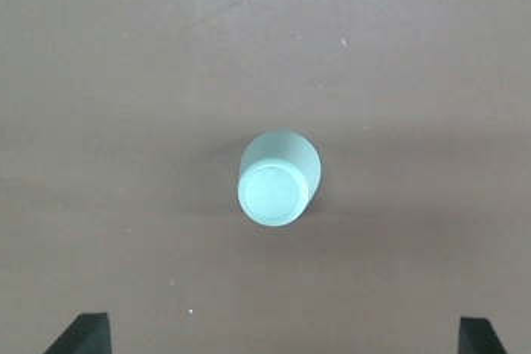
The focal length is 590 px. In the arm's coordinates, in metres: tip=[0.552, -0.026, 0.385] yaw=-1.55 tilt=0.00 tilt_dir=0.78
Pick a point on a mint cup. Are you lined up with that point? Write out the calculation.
Mint cup: pixel (281, 168)
Spot straight below the gripper: (315, 133)
Offset right in the picture ≈ -0.026 m
Offset up in the picture ≈ -0.014 m
Picture right, in the arm's axes = (cos(yaw), sin(yaw)) = (cos(-1.55), sin(-1.55)) = (0.021, -1.000)
Picture up, in the arm's axes = (-sin(yaw), cos(yaw)) = (1.000, 0.021)
Move = offset right * picture right + offset up * picture up = -0.026 * (0.021, -1.000) + (-0.014) * (1.000, 0.021) = (-0.015, 0.026) m
New position = tip + move = (0.552, -0.026) + (-0.015, 0.026) = (0.537, 0.000) m
Distance to move = sqrt((-0.015)^2 + 0.026^2) = 0.030 m
Lined up (within 0.02 m)? 0.030 >= 0.02, so no
